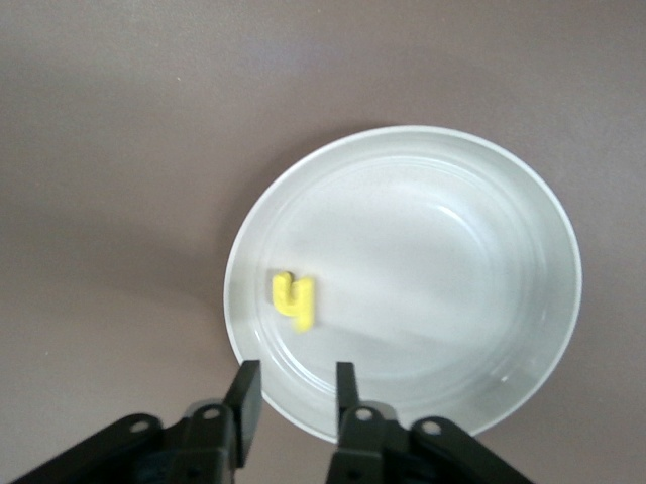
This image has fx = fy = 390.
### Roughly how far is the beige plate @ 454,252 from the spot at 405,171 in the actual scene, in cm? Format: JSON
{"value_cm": 6}

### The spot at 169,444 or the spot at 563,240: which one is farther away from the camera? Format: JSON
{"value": "spot at 563,240"}

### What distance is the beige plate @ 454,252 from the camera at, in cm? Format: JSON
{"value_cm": 23}

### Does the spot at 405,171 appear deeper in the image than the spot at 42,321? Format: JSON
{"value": false}

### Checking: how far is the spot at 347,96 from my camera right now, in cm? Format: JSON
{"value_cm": 21}

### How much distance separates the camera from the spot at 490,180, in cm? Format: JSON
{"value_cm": 21}

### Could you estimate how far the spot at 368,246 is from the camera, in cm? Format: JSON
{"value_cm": 23}

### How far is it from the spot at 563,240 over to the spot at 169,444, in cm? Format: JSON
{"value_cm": 21}

